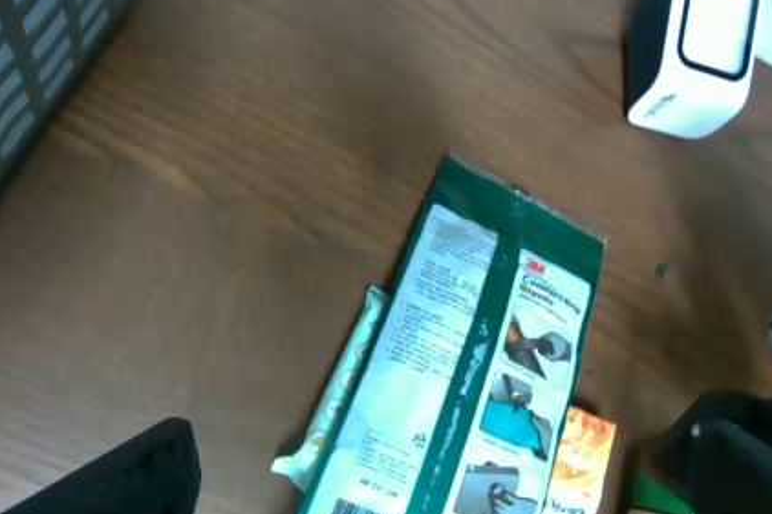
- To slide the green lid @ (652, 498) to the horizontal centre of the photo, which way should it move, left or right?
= left
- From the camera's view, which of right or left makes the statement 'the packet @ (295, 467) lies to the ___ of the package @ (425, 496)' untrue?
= right
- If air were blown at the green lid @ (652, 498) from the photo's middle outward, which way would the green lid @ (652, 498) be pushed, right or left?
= right
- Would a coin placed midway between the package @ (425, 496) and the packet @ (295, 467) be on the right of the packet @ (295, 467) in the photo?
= yes
